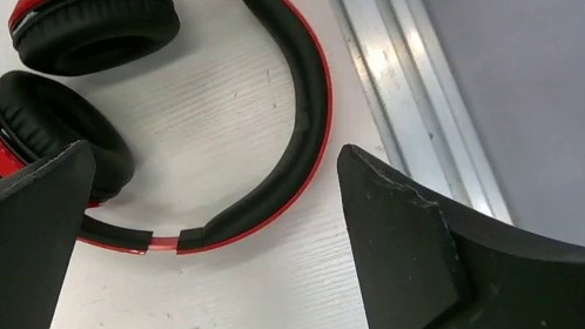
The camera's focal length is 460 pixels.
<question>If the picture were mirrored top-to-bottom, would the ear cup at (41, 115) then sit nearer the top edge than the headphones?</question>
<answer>yes</answer>
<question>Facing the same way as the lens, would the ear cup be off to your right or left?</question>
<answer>left</answer>
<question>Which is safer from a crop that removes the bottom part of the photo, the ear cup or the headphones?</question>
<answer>the headphones</answer>
